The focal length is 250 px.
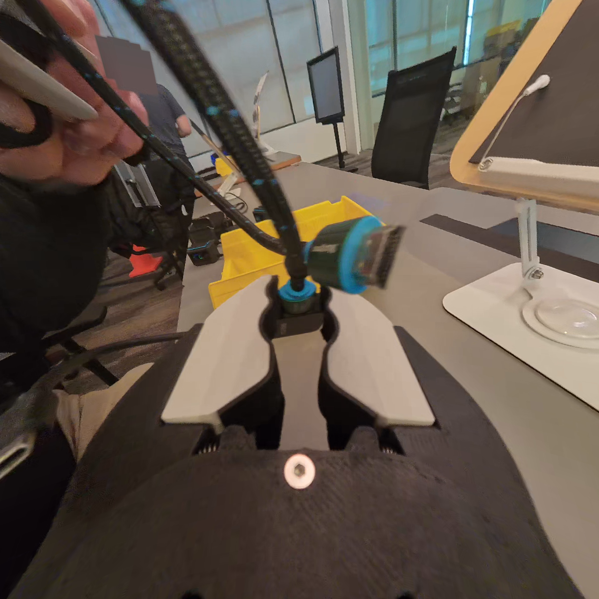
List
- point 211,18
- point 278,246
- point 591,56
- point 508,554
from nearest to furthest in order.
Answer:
point 508,554 < point 278,246 < point 591,56 < point 211,18

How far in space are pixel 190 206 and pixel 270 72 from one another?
345.7cm

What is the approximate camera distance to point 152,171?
183.4 cm

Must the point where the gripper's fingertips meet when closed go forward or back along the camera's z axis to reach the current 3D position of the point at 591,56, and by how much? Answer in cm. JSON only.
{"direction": "forward", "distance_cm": 7.6}

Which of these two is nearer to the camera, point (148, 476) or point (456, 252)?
point (148, 476)

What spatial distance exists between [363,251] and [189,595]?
0.069 m

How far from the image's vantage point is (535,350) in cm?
27.1

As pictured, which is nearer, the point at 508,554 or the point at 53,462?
the point at 508,554

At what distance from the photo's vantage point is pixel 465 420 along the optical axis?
63 millimetres

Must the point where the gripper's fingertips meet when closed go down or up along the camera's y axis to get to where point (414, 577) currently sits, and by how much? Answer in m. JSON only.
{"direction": "down", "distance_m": 0.052}

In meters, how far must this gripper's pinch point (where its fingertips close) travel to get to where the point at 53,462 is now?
0.368

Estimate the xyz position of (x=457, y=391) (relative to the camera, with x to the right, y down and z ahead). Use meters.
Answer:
(0.044, 0.026, 0.070)

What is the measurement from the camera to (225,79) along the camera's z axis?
3.924 m

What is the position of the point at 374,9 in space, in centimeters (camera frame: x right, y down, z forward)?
(121.0, -466.2, 403.6)

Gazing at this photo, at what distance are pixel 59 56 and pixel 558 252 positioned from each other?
584 mm

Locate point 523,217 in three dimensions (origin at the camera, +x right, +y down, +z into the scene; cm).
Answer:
(24.8, -9.1, 27.8)

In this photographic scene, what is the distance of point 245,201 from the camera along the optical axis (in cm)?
120.5

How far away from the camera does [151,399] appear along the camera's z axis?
0.217ft

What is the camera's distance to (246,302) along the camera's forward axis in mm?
103

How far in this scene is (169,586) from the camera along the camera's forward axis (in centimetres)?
3.7

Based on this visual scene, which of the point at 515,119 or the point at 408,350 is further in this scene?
the point at 515,119

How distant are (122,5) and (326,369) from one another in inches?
3.30

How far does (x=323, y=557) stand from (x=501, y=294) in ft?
1.356

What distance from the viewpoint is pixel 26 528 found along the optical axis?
22.7 cm

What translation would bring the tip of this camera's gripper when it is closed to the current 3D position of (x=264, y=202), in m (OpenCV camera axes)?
(-0.010, -0.017, -0.071)

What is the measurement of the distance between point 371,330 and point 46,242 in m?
0.339

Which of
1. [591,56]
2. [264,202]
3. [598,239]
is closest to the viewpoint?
[264,202]
